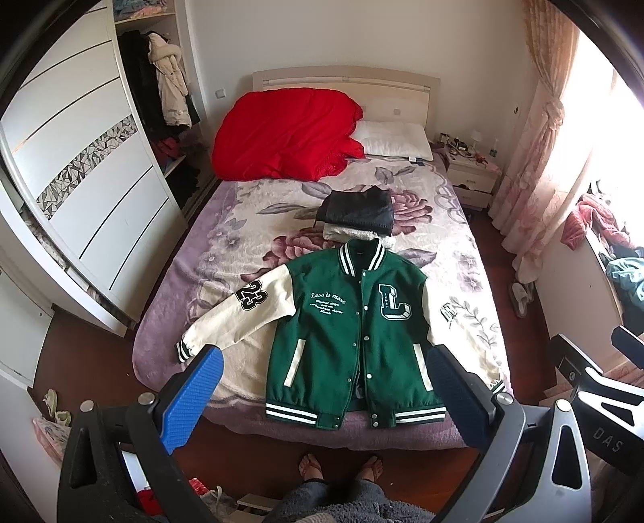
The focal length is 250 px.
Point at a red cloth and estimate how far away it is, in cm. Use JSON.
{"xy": [296, 131], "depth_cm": 154.8}
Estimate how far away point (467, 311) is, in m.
0.995
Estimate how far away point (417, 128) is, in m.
1.908
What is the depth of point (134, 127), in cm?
117.3
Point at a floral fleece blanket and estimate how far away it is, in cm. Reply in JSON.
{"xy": [251, 227], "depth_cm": 135.5}
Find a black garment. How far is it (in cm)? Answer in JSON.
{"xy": [365, 211], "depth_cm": 115.0}
